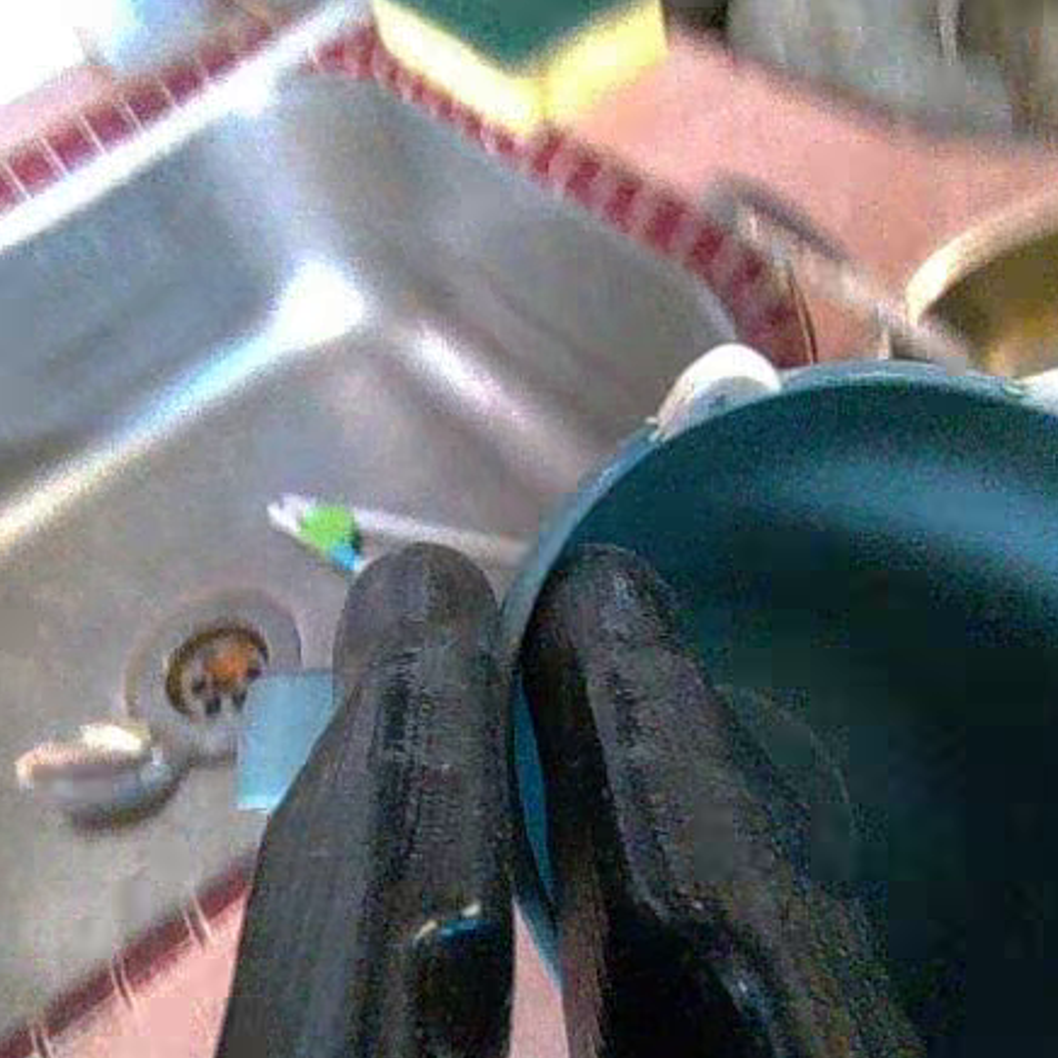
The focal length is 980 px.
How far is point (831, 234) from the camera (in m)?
0.288
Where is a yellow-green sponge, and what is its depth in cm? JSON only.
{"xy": [527, 35], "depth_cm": 34.4}
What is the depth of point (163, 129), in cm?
42.4
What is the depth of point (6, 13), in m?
0.445
